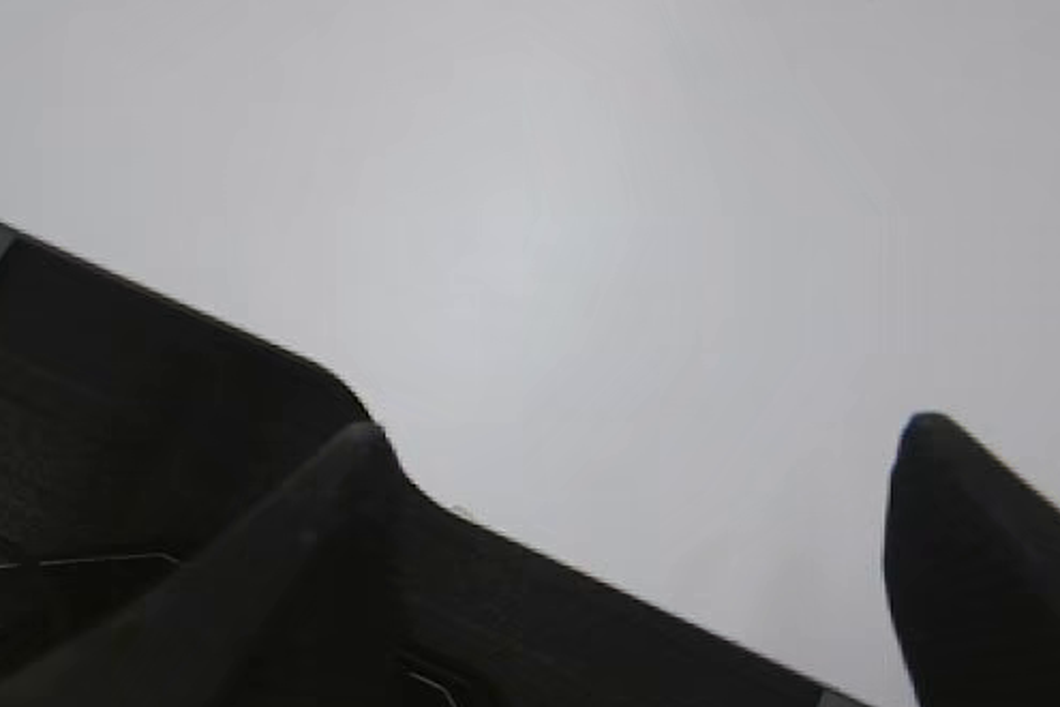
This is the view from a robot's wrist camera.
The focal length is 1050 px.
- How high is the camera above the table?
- The camera is at 318mm.
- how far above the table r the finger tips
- The tips are 196mm up.
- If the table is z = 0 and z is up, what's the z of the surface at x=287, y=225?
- It's 0mm up.
